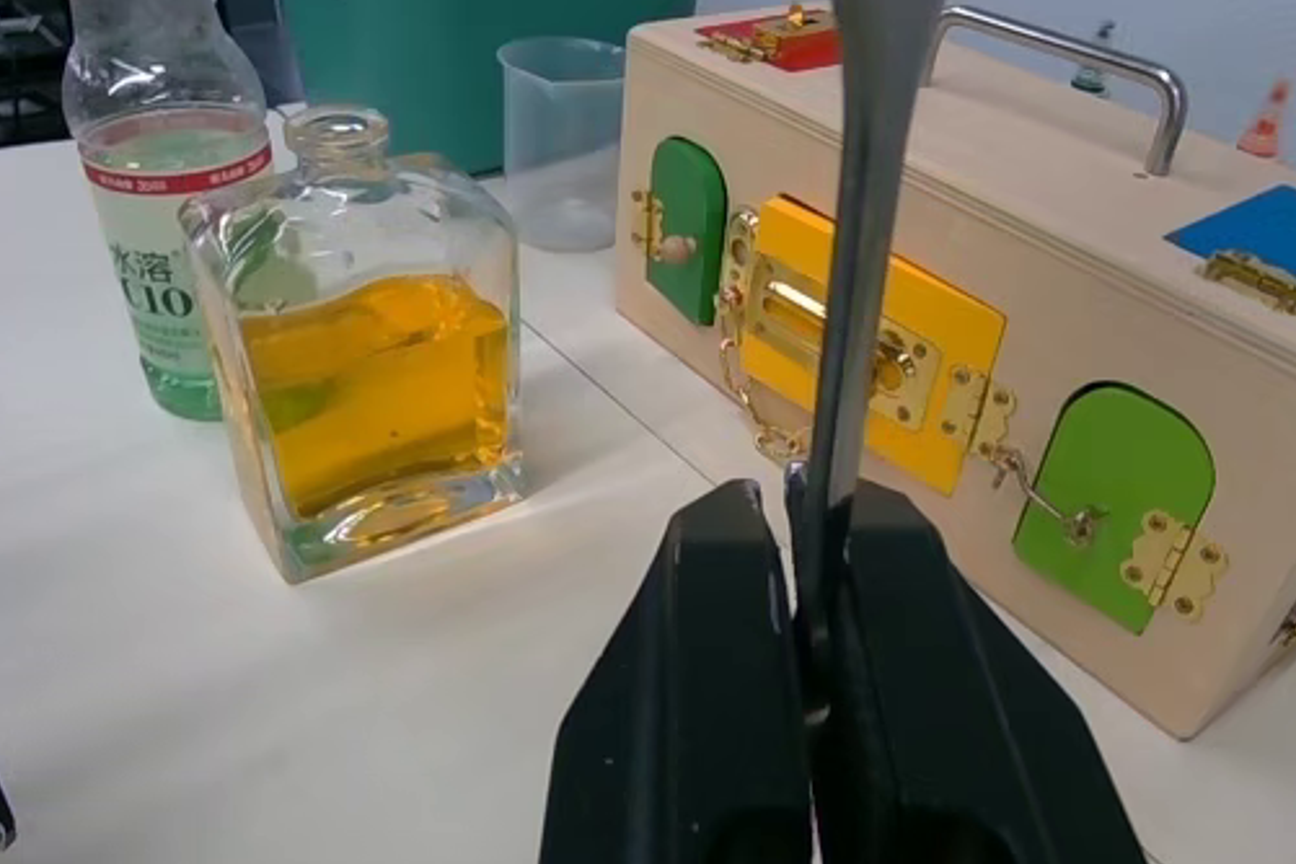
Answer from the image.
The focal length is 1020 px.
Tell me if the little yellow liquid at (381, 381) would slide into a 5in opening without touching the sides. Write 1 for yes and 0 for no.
1
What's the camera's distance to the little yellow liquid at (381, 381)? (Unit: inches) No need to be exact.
About 12in
